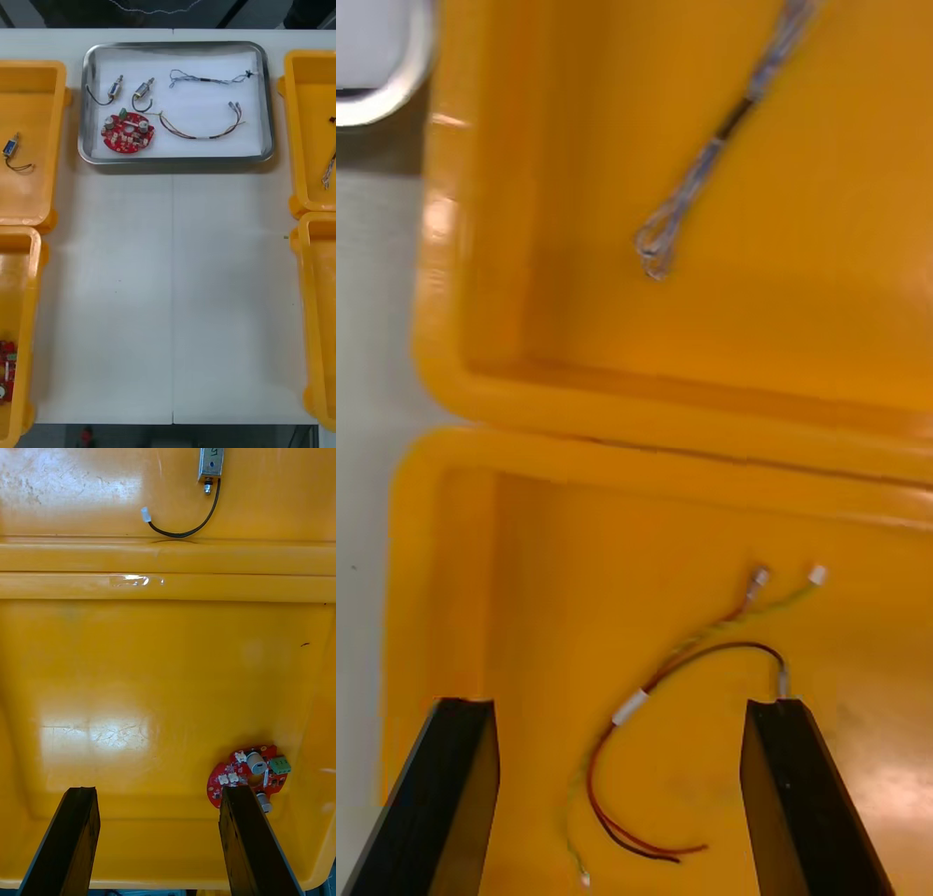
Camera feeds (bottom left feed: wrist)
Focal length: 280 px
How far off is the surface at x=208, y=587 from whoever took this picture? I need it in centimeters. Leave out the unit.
15.9

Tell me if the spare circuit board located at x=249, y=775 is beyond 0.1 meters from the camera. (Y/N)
Y

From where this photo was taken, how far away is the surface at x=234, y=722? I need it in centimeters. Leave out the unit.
27.3

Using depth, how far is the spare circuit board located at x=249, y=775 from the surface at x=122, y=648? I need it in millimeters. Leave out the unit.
185

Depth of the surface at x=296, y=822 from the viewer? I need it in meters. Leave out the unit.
0.296

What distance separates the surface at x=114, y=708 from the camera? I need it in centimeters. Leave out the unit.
26.7

